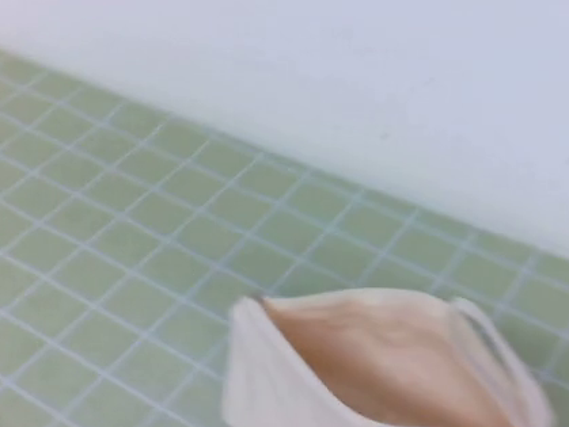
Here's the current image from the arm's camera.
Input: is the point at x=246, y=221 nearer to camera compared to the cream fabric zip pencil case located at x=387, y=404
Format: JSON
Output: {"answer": false}
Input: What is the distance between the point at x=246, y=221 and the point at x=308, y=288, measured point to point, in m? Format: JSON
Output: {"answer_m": 0.089}
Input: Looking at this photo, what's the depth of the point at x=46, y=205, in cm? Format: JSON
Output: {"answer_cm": 68.6}
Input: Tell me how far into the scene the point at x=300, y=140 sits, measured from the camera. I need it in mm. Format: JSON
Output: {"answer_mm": 716}
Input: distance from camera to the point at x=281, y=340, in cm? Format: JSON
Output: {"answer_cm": 43.5}
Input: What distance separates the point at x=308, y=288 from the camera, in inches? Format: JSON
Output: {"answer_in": 24.2}
